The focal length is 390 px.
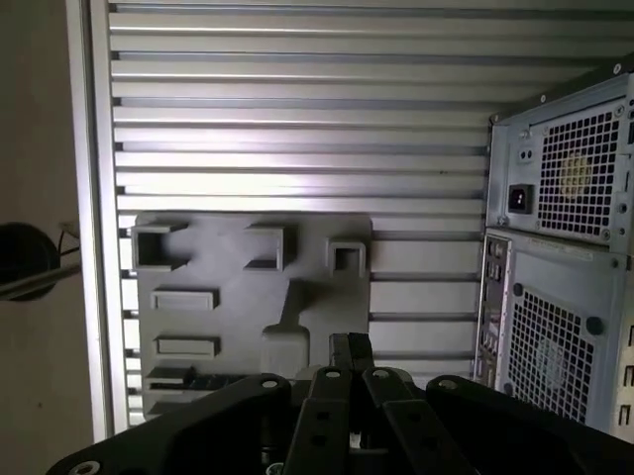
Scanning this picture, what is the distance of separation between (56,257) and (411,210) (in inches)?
45.91

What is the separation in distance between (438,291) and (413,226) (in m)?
0.068

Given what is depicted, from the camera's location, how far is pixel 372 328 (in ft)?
1.235

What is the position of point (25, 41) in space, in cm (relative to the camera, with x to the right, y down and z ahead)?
(-81.5, -56.0, 108.1)

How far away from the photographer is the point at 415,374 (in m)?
0.383

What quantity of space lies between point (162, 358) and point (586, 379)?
33.5cm

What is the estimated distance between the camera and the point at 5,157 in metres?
1.126

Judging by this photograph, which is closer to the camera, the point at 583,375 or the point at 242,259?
the point at 583,375

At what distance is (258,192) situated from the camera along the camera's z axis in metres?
0.360

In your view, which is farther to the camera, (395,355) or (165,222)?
(395,355)

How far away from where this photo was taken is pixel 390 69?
0.345 m

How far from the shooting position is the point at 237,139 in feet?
1.162

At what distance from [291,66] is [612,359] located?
0.315 metres

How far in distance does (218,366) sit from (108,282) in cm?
13.2

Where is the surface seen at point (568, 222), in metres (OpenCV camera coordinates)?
(0.169, -0.013, 0.261)

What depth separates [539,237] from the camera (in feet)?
0.912

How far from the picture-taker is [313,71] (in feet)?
1.134

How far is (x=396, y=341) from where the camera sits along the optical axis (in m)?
0.379

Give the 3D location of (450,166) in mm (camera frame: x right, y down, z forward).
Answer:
(121, -69, 357)

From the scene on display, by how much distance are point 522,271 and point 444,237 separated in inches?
3.38
